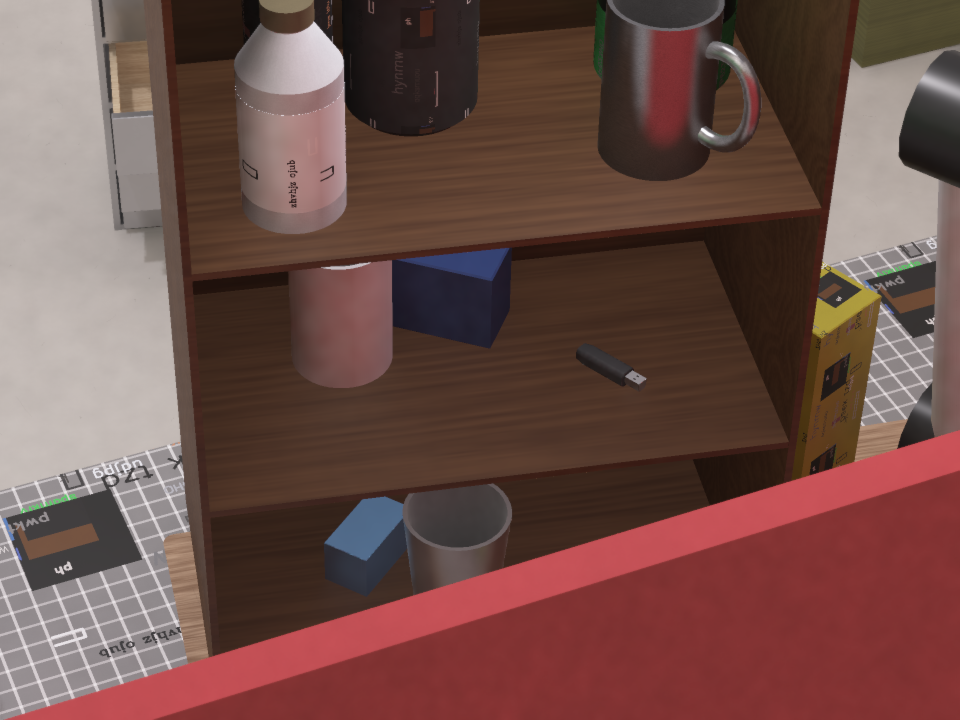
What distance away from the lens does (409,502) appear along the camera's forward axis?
1.61 meters

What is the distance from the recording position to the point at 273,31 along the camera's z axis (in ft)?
4.35

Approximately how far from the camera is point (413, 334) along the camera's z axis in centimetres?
162.1

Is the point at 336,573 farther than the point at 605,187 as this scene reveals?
Yes

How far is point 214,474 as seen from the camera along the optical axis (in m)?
1.52

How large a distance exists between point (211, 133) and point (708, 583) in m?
0.63

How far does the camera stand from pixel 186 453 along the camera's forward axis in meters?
1.64

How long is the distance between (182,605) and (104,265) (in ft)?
4.51

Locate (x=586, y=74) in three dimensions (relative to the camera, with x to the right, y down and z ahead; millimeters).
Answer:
(67, -179, 1525)

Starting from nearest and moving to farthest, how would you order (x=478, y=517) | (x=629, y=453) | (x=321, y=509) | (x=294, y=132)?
(x=294, y=132) → (x=629, y=453) → (x=478, y=517) → (x=321, y=509)

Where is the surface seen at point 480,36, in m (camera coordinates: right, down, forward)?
(0.000, -0.207, 1.555)

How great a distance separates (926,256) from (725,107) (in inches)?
21.77

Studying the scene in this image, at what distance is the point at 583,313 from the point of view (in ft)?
5.38

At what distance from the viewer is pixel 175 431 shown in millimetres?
2786

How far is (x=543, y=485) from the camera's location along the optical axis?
70.21 inches

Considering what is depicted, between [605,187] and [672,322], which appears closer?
[605,187]

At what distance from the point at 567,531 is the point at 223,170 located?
0.44 meters

